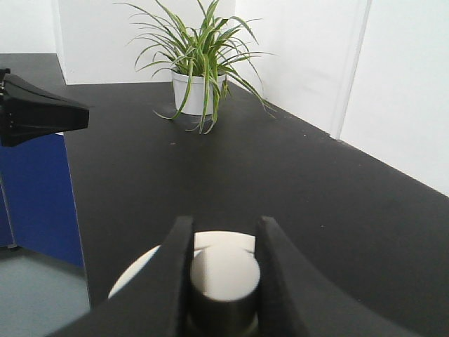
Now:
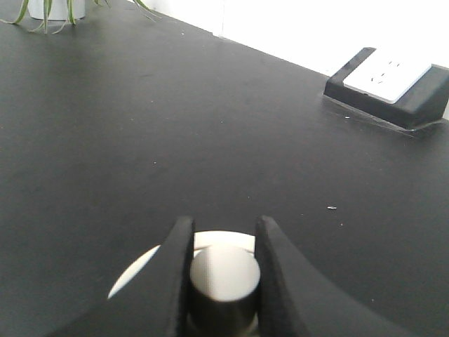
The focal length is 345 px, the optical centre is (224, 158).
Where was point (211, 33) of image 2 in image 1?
[328, 134]
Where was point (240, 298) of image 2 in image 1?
moved
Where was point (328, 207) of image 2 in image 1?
out of view
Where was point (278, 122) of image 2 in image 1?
[433, 259]
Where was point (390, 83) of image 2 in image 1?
out of view
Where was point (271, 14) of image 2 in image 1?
[396, 135]
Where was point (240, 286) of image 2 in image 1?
moved
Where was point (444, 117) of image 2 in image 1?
out of view
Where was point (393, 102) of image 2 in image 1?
out of view
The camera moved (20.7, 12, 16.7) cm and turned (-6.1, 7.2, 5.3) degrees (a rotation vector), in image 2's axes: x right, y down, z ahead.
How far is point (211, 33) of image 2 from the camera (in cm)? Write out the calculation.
Same point in image 1: (328, 134)
Lens distortion: small
Without the rotation = (328, 134) rotated by (6.1, -7.2, -5.3) degrees = (279, 90)
Shift in x = 279 - 211 = 68 px
Pixels from centre = 279 - 224 = 55 px
Depth = (focal length * move right - pixels from centre * move ahead) / shift = (345 * 20.7 - 55 * 16.7) / 68 = (7141.5 - 918.5) / 68 = 6223 / 68 = 91.5 cm
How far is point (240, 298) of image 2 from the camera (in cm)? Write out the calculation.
Same point in image 1: it moved, so can't triangulate
Depth by eye ~ 9.8 cm
